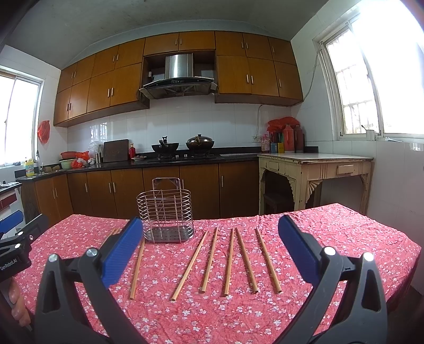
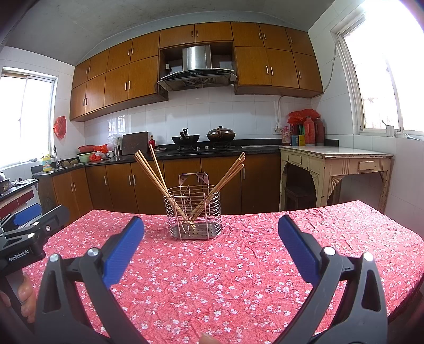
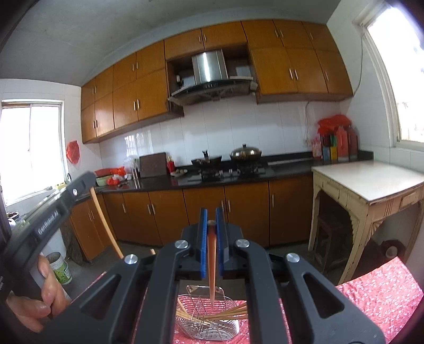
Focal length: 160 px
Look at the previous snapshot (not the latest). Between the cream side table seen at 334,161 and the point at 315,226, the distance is 0.5 metres.
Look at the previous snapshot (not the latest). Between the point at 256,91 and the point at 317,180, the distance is 1.4 metres.
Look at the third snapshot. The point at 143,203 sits 1.6 metres from the camera.
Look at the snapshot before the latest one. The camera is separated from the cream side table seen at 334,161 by 0.7 metres.
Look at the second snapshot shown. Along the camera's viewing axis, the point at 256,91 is 1.7 metres out.
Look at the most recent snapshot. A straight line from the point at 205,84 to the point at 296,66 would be 0.9 metres long.
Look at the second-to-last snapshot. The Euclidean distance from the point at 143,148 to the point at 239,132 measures 1.3 metres.
